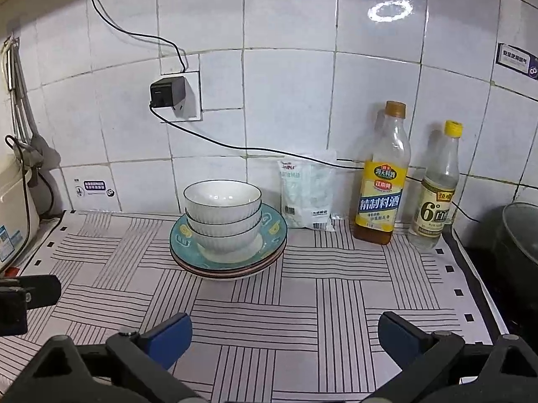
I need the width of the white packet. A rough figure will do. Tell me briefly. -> Looks like 0.09 meters.
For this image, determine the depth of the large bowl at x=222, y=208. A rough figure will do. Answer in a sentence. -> The large bowl at x=222, y=208 sits about 0.43 meters away.
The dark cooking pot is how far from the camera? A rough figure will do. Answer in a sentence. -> The camera is 0.52 meters from the dark cooking pot.
